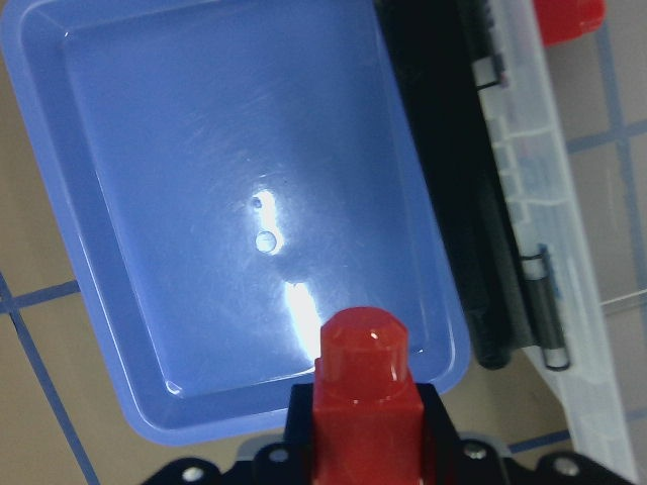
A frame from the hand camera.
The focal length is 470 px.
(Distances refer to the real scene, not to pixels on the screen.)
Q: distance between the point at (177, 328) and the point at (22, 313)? 12.0 cm
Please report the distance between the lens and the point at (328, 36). 32.2 cm
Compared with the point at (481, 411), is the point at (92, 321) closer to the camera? yes
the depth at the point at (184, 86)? 32.8 cm
